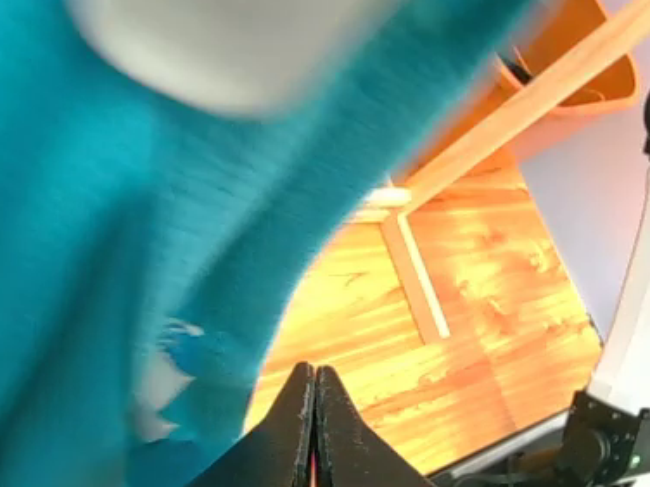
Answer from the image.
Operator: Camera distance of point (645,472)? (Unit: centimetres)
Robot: 52.2 cm
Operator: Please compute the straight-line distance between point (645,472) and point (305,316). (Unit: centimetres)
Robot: 30.0 cm
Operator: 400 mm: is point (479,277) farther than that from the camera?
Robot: Yes
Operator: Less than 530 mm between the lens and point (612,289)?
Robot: No
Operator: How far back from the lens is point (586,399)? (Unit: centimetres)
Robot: 52.7 cm
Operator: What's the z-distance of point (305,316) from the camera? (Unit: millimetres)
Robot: 560 mm
